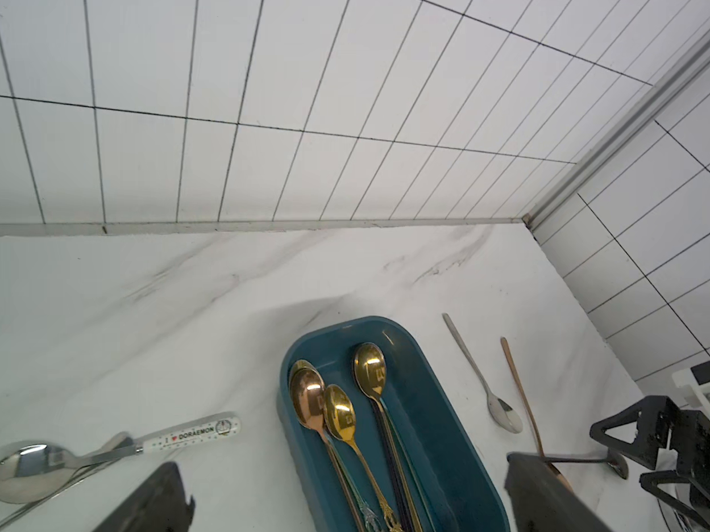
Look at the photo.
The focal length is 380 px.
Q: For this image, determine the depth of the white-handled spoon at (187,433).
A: 33.8 cm.
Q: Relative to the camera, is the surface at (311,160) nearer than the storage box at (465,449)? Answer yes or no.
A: No.
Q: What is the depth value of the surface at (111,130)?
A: 34.6 cm.
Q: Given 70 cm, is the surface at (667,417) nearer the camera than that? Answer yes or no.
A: Yes.
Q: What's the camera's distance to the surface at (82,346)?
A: 34.2 cm.
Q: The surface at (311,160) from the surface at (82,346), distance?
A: 31.1 cm.
